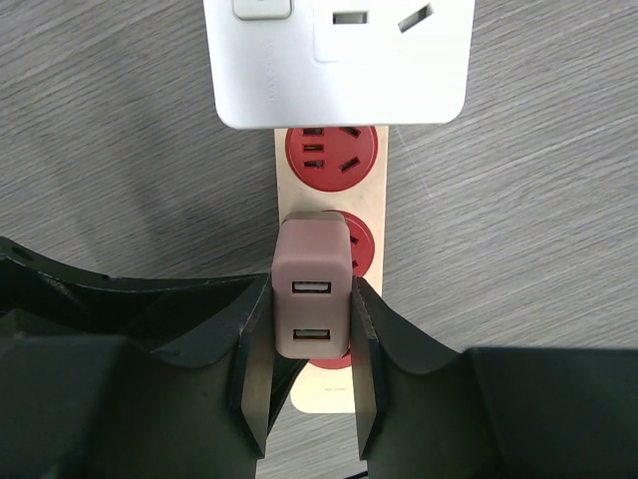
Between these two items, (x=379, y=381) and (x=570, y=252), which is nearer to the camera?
(x=379, y=381)

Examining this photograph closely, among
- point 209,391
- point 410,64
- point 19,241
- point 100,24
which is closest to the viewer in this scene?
point 209,391

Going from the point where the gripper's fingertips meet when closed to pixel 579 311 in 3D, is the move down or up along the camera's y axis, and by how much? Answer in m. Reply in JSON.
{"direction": "down", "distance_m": 0.023}

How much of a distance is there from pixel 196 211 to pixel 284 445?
153 mm

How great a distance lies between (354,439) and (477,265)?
13.0cm

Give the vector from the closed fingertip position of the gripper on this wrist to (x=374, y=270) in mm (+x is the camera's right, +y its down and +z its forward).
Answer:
(27, -4, 27)

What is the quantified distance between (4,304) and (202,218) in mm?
96

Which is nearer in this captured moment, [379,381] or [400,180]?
[379,381]

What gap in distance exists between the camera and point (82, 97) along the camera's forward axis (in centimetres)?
19.1

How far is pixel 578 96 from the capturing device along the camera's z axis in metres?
0.192

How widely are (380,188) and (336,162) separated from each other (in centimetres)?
2.2

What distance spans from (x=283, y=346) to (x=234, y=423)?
5.0 centimetres

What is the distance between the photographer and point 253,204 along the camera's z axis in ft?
0.669

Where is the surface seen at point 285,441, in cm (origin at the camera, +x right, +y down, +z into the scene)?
(-2.2, 12.5, 24.0)

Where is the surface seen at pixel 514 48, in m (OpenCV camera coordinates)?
(0.094, -0.092, 0.186)

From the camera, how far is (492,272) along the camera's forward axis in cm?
21.4

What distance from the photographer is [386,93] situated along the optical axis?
4.28 inches

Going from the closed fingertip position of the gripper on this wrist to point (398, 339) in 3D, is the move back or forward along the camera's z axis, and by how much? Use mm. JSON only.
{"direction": "back", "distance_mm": 64}

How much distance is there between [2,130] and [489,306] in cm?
27.3

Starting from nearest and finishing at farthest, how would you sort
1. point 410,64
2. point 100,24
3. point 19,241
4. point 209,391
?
1. point 209,391
2. point 410,64
3. point 100,24
4. point 19,241

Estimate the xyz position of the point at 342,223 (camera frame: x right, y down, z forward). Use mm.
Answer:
(8, -6, 145)

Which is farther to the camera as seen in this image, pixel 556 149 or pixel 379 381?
pixel 556 149

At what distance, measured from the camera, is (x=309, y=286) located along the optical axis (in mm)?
124

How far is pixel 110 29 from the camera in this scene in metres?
0.183

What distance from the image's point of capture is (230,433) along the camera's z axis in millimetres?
79

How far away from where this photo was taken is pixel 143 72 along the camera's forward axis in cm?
18.8

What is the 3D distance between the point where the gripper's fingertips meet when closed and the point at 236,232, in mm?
75
